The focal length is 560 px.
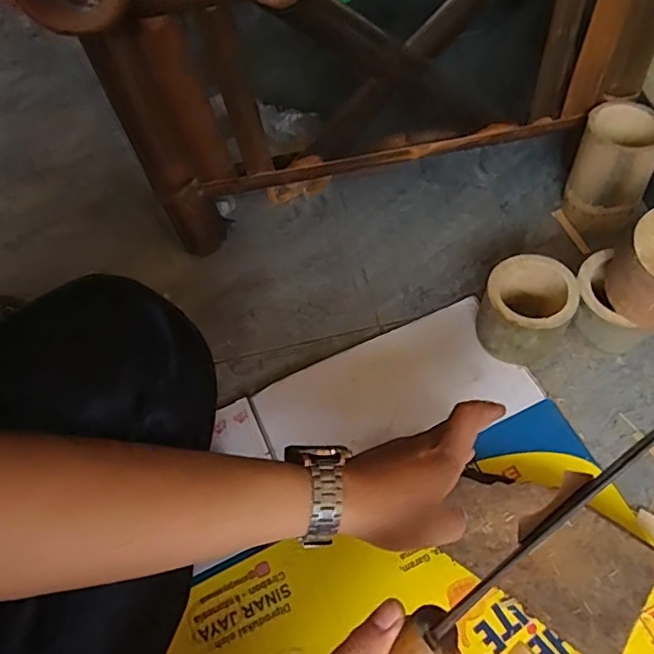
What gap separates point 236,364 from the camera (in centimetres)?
63.5

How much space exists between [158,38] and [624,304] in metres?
0.481

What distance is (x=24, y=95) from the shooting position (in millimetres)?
969

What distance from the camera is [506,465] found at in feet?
1.743

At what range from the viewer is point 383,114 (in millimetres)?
598

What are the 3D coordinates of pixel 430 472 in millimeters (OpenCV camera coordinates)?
(74, 103, 391)

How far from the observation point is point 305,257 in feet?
2.311

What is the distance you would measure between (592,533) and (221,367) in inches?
15.98

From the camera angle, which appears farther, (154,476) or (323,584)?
(323,584)

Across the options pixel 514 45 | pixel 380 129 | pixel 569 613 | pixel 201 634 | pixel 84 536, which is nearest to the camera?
pixel 84 536

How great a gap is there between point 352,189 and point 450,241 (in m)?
0.152

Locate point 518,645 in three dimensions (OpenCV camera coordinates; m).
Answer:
(0.160, 0.265, 0.452)

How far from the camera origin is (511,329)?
0.541 m

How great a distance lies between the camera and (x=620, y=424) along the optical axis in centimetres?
54.6

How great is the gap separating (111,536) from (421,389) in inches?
13.88

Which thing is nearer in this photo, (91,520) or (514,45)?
(91,520)

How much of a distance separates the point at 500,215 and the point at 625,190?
0.147 metres

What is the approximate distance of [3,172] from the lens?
85.6cm

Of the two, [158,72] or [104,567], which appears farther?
[158,72]

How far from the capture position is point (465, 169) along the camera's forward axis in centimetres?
74.5

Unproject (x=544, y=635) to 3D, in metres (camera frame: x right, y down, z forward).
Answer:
(0.183, 0.259, 0.454)

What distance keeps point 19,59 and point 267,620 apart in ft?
3.285

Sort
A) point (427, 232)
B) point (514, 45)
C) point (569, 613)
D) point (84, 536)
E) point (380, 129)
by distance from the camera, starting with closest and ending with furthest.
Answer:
point (84, 536)
point (569, 613)
point (380, 129)
point (427, 232)
point (514, 45)
